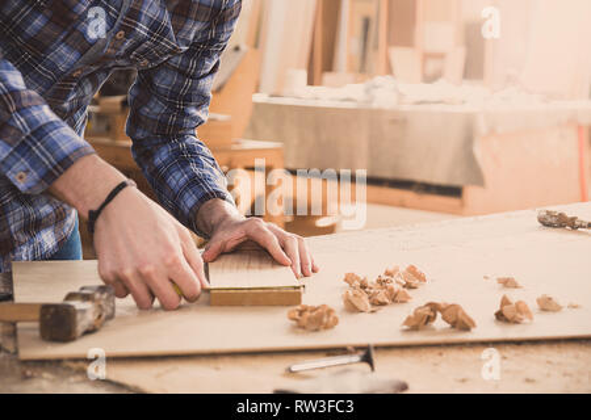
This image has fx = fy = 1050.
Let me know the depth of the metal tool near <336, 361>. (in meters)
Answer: 1.17
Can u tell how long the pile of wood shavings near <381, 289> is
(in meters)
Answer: 0.11
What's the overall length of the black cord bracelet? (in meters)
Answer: 0.08
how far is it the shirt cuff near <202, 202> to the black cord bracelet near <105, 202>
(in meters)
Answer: 0.41
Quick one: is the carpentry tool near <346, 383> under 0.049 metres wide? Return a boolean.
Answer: true
